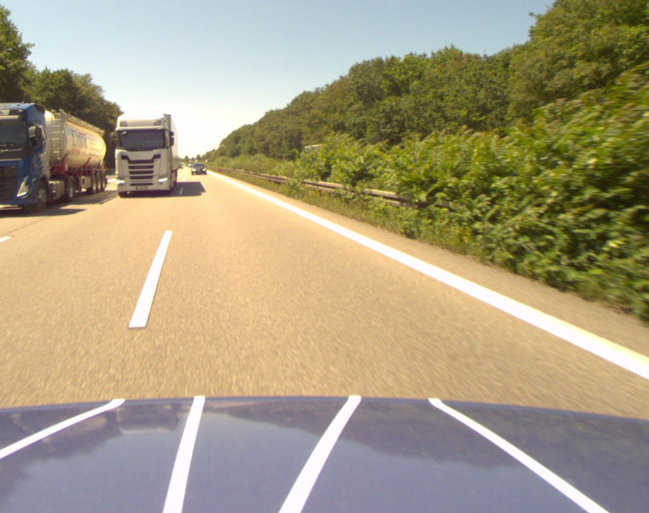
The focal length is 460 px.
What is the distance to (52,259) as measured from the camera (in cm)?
737

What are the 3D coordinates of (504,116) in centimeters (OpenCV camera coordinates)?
(2036, -1693, 5987)

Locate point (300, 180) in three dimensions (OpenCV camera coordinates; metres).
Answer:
(-1.08, -3.16, 19.41)

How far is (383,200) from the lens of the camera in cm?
1147

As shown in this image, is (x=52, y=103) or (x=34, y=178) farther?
(x=52, y=103)

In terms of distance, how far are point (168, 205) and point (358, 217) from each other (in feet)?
26.1

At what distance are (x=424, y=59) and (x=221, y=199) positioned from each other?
73691mm

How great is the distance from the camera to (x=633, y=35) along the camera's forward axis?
124ft

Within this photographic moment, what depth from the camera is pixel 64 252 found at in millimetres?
7910

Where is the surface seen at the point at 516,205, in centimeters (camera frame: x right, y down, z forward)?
(254, -78, 735)

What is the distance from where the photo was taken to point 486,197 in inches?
304

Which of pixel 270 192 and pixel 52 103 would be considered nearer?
pixel 270 192

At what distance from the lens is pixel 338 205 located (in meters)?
14.6

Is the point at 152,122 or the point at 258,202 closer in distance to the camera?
the point at 258,202

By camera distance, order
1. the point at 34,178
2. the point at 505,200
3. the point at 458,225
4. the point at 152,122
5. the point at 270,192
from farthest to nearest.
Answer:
the point at 270,192
the point at 152,122
the point at 34,178
the point at 458,225
the point at 505,200

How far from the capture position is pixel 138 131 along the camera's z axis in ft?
61.5

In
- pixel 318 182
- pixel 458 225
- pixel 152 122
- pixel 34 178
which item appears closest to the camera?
pixel 458 225

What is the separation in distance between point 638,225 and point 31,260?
8.29m

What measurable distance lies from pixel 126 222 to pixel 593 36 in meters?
41.1

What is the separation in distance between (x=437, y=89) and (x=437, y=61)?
40.4ft

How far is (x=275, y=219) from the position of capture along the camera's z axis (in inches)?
505

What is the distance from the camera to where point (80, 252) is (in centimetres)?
788

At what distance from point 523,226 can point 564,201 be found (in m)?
0.62
